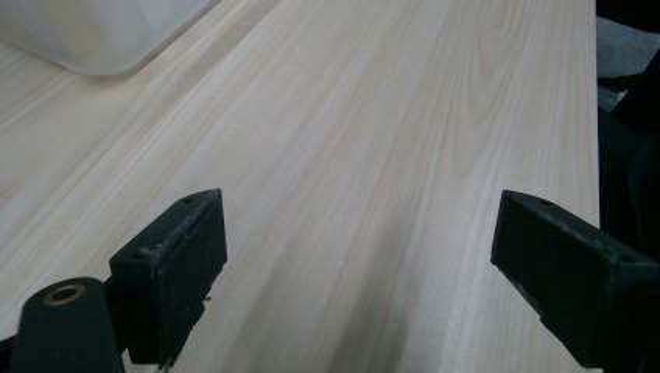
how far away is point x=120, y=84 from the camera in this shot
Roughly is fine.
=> That's 0.17 m.
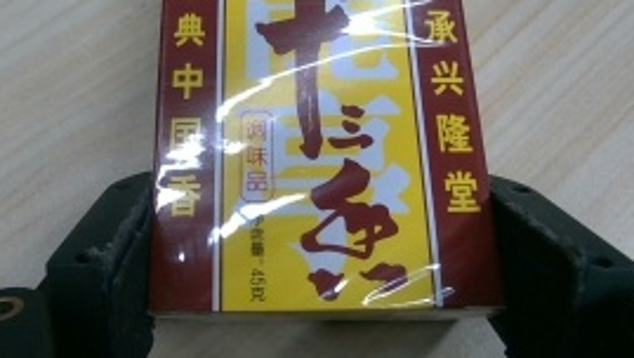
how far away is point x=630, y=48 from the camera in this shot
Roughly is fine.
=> That's 0.13 m.
